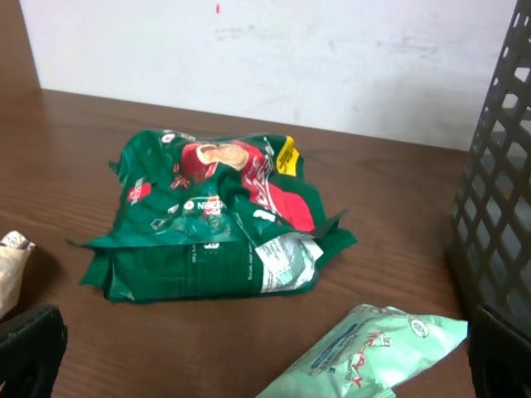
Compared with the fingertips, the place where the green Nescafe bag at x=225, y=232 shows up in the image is higher.
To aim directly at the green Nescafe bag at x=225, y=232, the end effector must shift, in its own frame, down.
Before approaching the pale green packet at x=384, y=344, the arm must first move 88 millimeters to the right and 100 millimeters down.
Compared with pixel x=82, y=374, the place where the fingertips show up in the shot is higher.
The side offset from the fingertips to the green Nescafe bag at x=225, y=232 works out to 10 millimeters to the left.
